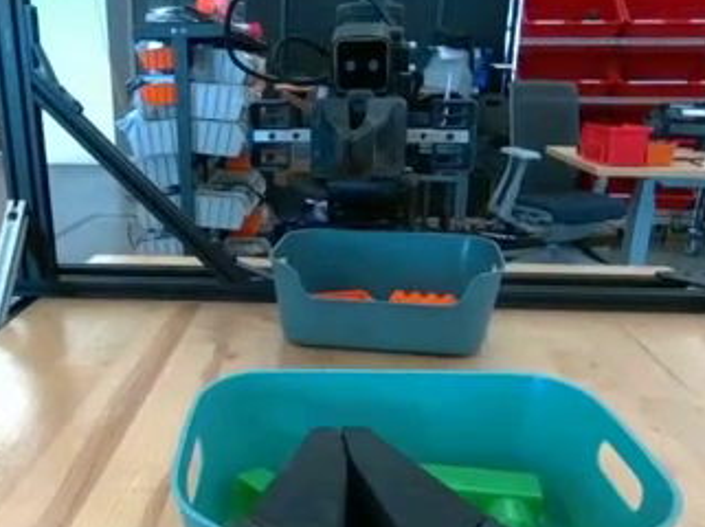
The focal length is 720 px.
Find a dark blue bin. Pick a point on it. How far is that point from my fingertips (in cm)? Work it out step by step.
Where the fingertips would meet: at (339, 455), depth ≈ 10.9 cm
Dark blue bin: at (381, 262), depth ≈ 70.1 cm
Forward = object depth − fingertip depth = 70.1 − 10.9 = 59.2 cm
Right of the fingertips ≈ 9.8 cm
Down from the fingertips ≈ -8.8 cm
Total distance = √(forward² + right² + down²) = √(59.2² + 9.8² + (-8.8)²) = 60.6 cm
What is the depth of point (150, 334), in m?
0.669
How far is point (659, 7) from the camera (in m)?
4.286
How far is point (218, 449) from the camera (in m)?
0.383
